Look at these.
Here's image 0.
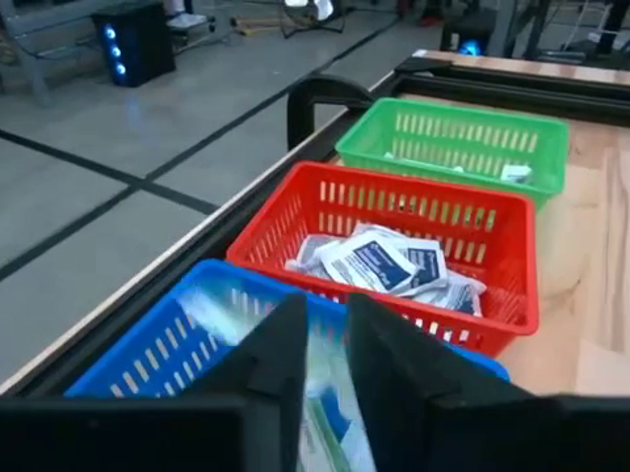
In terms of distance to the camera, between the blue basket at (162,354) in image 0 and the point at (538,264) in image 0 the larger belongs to the point at (538,264) in image 0.
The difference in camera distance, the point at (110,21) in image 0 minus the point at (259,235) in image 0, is 104.3 in.
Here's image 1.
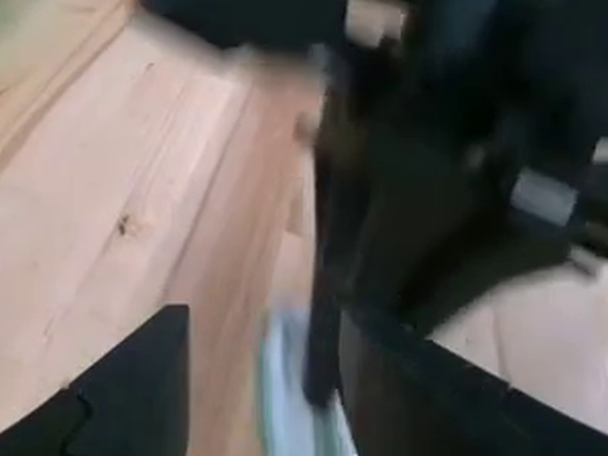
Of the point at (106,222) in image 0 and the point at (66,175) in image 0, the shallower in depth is the point at (106,222) in image 0.
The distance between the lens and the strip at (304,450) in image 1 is 7.8 in.
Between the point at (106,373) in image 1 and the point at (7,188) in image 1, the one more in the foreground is the point at (106,373) in image 1.
